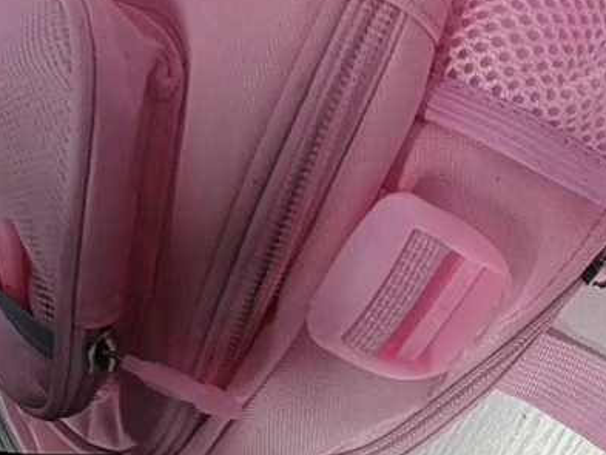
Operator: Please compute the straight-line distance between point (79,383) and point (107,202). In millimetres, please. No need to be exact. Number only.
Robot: 51
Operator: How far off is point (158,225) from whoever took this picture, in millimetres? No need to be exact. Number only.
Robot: 123
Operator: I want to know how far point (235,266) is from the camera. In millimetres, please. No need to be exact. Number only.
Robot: 113
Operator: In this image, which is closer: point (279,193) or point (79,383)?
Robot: point (279,193)
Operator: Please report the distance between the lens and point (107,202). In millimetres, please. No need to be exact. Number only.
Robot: 116
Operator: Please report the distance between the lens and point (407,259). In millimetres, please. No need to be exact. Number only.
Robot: 102
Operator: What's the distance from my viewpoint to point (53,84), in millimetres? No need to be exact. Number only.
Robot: 114
